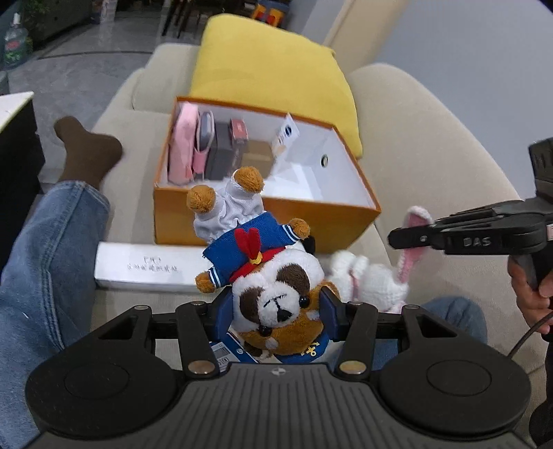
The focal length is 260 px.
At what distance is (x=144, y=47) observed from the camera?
1602 millimetres

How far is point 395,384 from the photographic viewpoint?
0.167 ft

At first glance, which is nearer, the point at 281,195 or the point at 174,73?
the point at 281,195

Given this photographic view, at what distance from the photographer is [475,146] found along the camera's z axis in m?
0.417

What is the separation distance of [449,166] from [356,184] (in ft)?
0.810

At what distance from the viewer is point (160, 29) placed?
199.8 centimetres

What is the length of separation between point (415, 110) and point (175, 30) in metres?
2.933

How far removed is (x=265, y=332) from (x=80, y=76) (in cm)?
196.0

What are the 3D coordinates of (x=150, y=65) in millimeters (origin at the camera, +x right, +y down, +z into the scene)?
(-370, -494, 576)

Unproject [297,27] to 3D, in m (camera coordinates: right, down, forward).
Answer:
(0.189, -1.868, 1.787)

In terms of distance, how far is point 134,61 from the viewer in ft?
4.607

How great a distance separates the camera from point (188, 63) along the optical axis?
22.55 inches

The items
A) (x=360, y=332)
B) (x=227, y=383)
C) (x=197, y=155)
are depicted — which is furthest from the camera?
(x=197, y=155)

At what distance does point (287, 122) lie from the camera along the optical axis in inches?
18.16

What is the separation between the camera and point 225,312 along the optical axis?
0.113 metres

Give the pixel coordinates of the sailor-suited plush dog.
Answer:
[273,276]

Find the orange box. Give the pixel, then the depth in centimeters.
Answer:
(300, 211), 32.6 centimeters

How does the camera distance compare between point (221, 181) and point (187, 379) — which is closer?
point (187, 379)

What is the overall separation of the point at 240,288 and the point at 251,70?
564 mm
